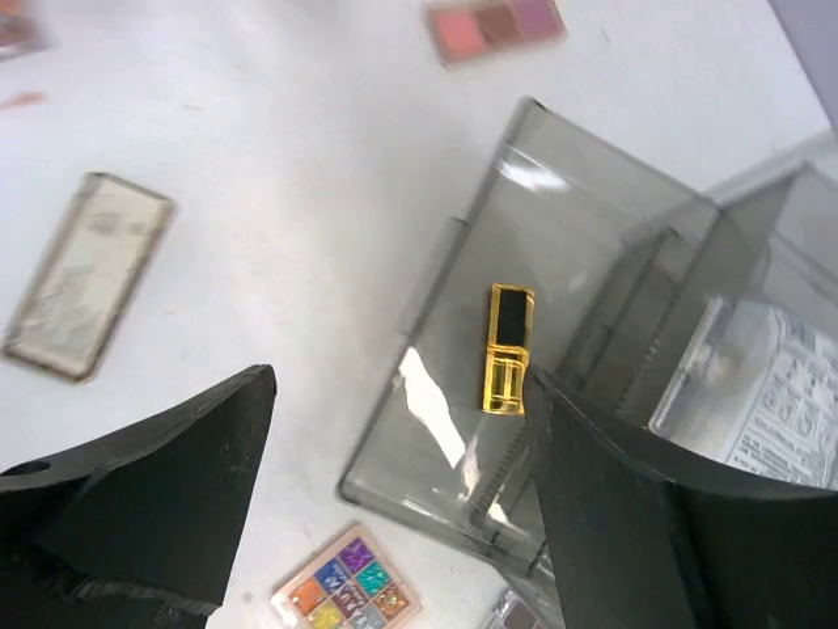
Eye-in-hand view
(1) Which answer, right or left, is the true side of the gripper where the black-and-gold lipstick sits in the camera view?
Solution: Right.
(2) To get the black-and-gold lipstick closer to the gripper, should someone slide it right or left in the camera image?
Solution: Left.
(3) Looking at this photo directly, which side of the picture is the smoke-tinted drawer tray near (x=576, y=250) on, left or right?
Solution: Right.
